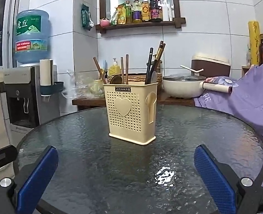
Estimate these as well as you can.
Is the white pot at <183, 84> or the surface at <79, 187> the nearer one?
I'd say the surface at <79, 187>.
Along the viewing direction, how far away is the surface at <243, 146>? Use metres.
It's about 0.368 m away.
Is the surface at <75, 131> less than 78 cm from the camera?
Yes.
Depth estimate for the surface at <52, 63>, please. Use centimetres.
97.3 cm or so.
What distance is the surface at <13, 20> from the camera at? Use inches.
Looks like 39.7 in.
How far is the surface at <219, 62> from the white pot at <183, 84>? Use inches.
Somewhere around 15.2 in.
